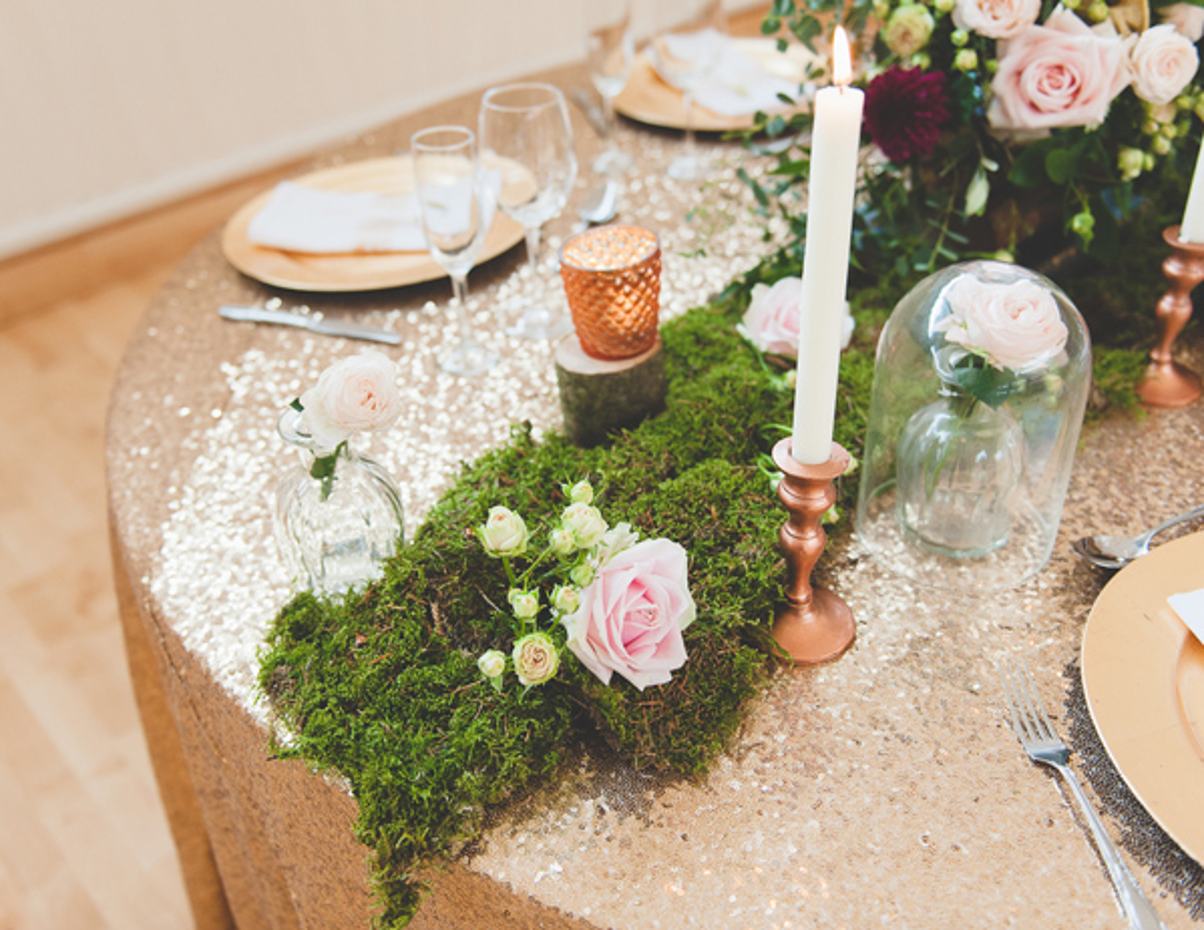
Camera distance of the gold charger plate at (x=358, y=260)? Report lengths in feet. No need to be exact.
about 5 feet

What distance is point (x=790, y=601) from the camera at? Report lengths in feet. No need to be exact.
about 4 feet

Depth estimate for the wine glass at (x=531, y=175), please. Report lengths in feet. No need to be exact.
about 5 feet

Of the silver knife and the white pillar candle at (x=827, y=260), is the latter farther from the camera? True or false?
false

